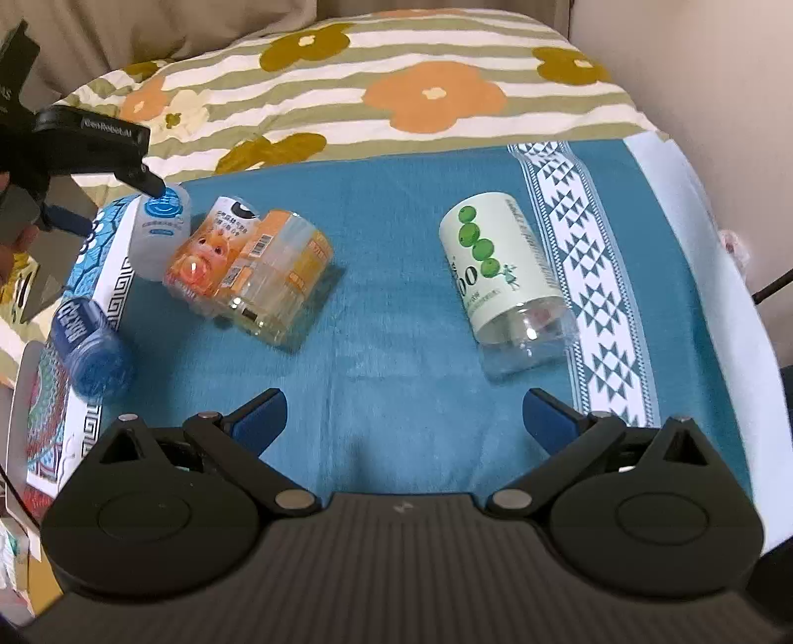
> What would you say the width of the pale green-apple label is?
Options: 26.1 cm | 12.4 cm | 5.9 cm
5.9 cm
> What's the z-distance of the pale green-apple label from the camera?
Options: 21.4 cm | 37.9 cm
21.4 cm
